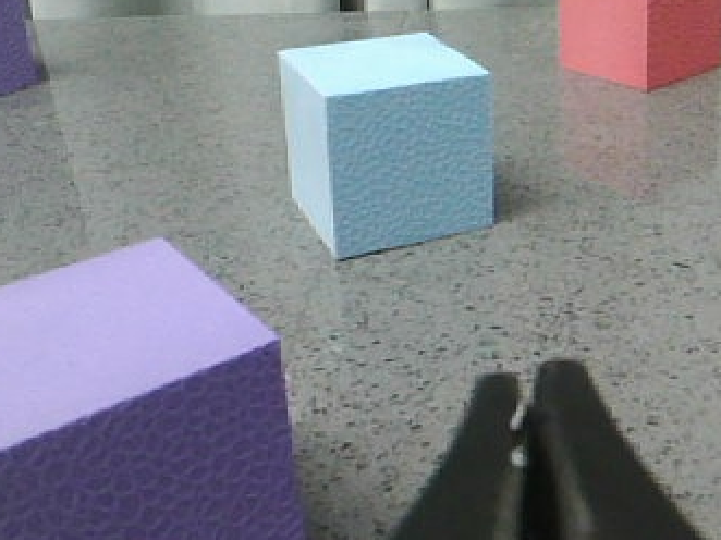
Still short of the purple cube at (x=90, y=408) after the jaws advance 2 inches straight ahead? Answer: Yes
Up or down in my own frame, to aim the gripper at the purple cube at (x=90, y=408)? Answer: down
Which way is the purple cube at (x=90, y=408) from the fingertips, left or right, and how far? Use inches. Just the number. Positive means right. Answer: -3.1
